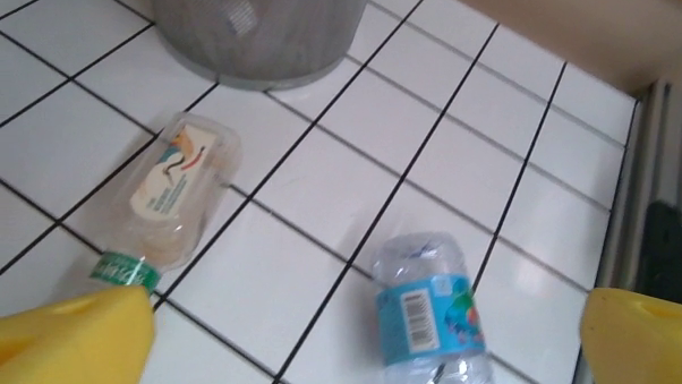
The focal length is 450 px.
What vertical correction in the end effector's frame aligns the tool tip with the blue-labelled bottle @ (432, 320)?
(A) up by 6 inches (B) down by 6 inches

(B) down by 6 inches

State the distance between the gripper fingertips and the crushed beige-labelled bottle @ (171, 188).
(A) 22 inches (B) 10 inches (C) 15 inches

(B) 10 inches

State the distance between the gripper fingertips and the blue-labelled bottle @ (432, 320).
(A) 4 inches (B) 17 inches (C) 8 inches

(C) 8 inches

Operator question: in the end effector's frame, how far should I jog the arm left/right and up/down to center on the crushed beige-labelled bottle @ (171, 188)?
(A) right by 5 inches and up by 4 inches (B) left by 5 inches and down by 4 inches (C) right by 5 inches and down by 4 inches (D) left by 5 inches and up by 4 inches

(B) left by 5 inches and down by 4 inches

